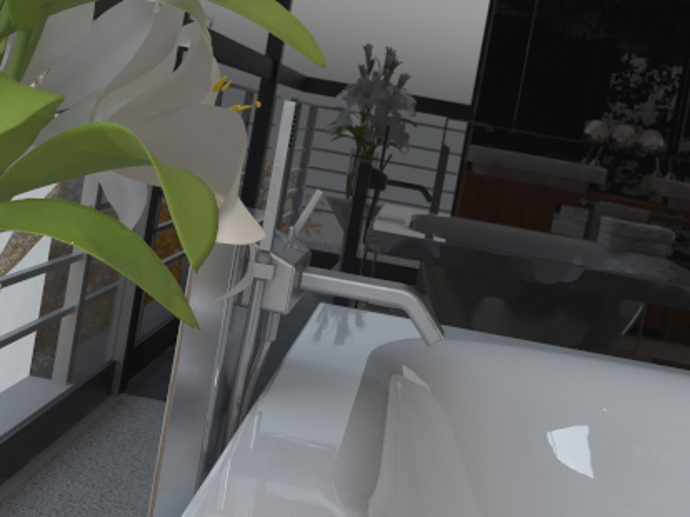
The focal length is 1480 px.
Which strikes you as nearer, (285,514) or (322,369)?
(285,514)

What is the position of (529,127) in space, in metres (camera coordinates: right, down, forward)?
(0.50, -0.36, 4.06)

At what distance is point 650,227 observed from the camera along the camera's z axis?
13.3 feet

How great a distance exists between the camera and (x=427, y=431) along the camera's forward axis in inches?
98.6

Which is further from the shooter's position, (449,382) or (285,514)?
(449,382)

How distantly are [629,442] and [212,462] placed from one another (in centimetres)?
107

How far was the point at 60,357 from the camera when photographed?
576cm

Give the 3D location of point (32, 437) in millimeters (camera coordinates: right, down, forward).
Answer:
(-693, 397, 3271)

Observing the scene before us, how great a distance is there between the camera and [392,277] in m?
4.12

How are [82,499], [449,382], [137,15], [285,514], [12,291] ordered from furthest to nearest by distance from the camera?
[12,291] → [82,499] → [449,382] → [285,514] → [137,15]

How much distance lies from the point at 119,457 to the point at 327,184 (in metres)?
1.05

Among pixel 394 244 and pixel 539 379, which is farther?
pixel 394 244

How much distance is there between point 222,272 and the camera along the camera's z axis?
1.82 m

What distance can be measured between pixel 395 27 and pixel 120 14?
3.21 metres

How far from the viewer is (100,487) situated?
319 cm

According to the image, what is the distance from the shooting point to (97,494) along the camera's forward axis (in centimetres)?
313

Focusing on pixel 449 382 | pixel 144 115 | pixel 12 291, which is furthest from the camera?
pixel 12 291

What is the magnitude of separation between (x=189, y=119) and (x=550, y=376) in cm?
202

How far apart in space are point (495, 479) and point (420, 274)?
1.51 m

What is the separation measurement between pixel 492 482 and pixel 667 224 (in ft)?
5.34

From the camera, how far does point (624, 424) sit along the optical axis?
274 centimetres

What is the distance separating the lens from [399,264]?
4114mm

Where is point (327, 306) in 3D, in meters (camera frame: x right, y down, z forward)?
(-0.03, 0.09, 2.91)
